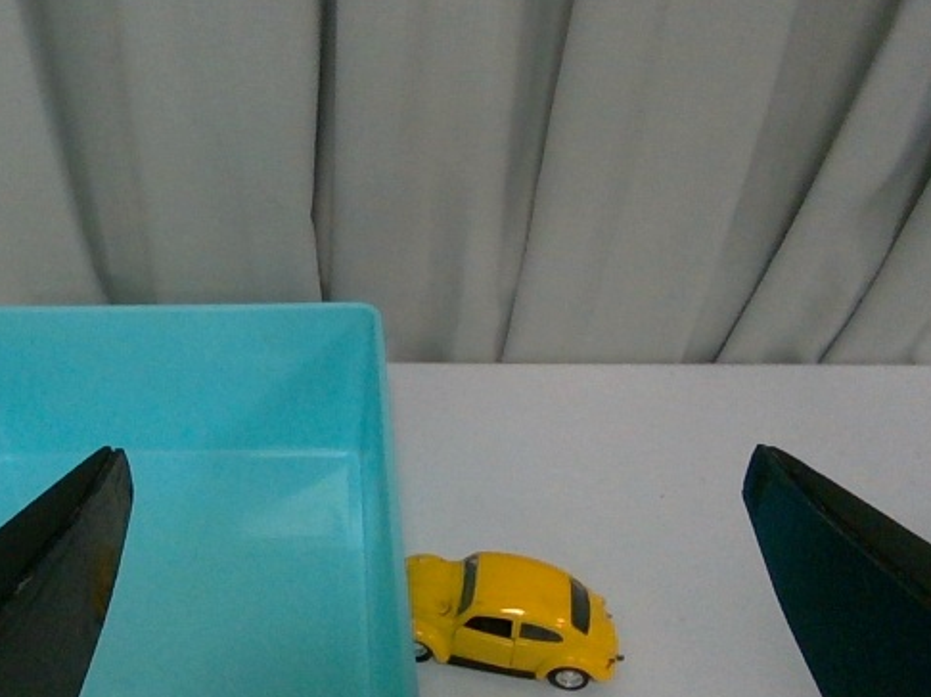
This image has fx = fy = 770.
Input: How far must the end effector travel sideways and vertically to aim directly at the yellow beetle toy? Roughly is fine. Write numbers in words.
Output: right by six centimetres, then down by twenty-one centimetres
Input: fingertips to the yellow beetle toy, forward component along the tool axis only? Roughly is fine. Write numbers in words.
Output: thirteen centimetres
